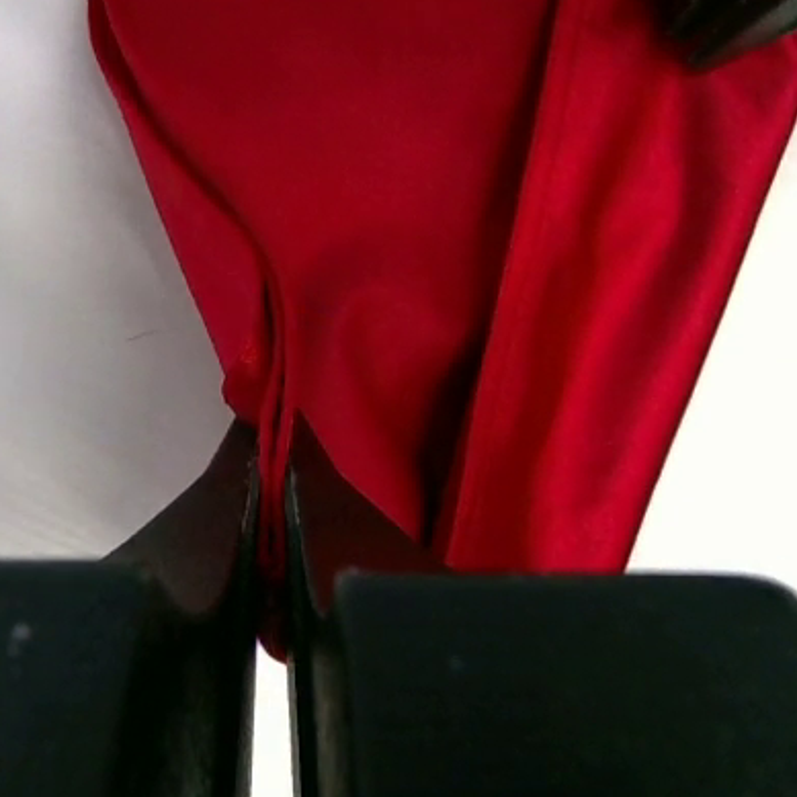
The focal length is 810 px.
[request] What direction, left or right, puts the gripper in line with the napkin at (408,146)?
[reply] Going by the photo, right.
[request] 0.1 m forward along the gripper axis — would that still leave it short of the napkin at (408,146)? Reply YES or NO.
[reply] NO
